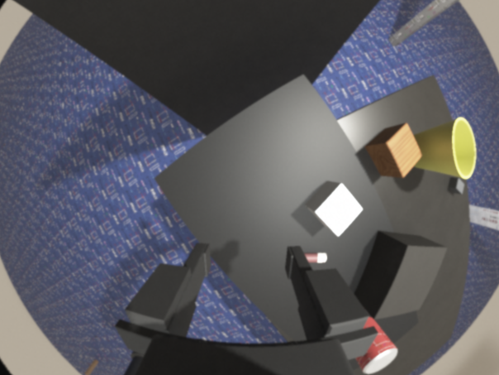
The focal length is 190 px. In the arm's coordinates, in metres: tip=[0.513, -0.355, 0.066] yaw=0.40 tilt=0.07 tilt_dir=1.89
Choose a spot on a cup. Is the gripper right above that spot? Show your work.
Cup: pixel (443, 149)
Spot straight below the gripper: (248, 219)
Error right in the picture ≈ 0.263 m
Error up in the picture ≈ 0.114 m
Picture right, in the arm's axes = (cos(yaw), sin(yaw)) = (cos(0.40), sin(0.40)) = (0.921, 0.389)
Picture up, in the arm's axes = (-sin(yaw), cos(yaw)) = (-0.389, 0.921)
Move = error right × picture right + error up × picture up = 0.263 × (0.921, 0.389) + 0.114 × (-0.389, 0.921) = (0.198, 0.207) m
Target = tip + move = (0.513, -0.355) + (0.198, 0.207) = (0.711, -0.148) m
Length of the move = √(0.198² + 0.207²) = 0.286 m
Lined up (within 0.02 m)? 0.286 ≥ 0.02, so no
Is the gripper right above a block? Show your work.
Block: pixel (334, 206)
Spot straight below the gripper: (248, 219)
Error right in the picture ≈ 0.102 m
Error up in the picture ≈ 0.030 m
Picture right, in the arm's axes = (cos(yaw), sin(yaw)) = (cos(0.40), sin(0.40)) = (0.921, 0.389)
Picture up, in the arm's axes = (-sin(yaw), cos(yaw)) = (-0.389, 0.921)
Move = error right × picture right + error up × picture up = 0.102 × (0.921, 0.389) + 0.030 × (-0.389, 0.921) = (0.082, 0.067) m
Target = tip + move = (0.513, -0.355) + (0.082, 0.067) = (0.595, -0.288) m
Length of the move = √(0.082² + 0.067²) = 0.106 m
Lined up (within 0.02 m)? 0.106 ≥ 0.02, so no
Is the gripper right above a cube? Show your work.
Cube: pixel (394, 151)
Spot straight below the gripper: (248, 219)
Error right in the picture ≈ 0.187 m
Error up in the picture ≈ 0.104 m
Picture right, in the arm's axes = (cos(yaw), sin(yaw)) = (cos(0.40), sin(0.40)) = (0.921, 0.389)
Picture up, in the arm's axes = (-sin(yaw), cos(yaw)) = (-0.389, 0.921)
Move = error right × picture right + error up × picture up = 0.187 × (0.921, 0.389) + 0.104 × (-0.389, 0.921) = (0.132, 0.169) m
Target = tip + move = (0.513, -0.355) + (0.132, 0.169) = (0.645, -0.186) m
Length of the move = √(0.132² + 0.169²) = 0.214 m
Lined up (within 0.02 m)? 0.214 ≥ 0.02, so no
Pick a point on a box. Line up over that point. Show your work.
Box: pixel (398, 274)
Spot straight below the gripper: (248, 219)
Error right in the picture ≈ 0.212 m
Error up in the picture ≈ -0.064 m
Picture right, in the arm's axes = (cos(yaw), sin(yaw)) = (cos(0.40), sin(0.40)) = (0.921, 0.389)
Picture up, in the arm's axes = (-sin(yaw), cos(yaw)) = (-0.389, 0.921)
Move = error right × picture right + error up × picture up = 0.212 × (0.921, 0.389) + (-0.064) × (-0.389, 0.921) = (0.220, 0.024) m
Target = tip + move = (0.513, -0.355) + (0.220, 0.024) = (0.733, -0.331) m
Length of the move = √(0.220² + 0.024²) = 0.221 m
Lined up to begin with (within 0.02 m)? 0.221 ≥ 0.02, so no
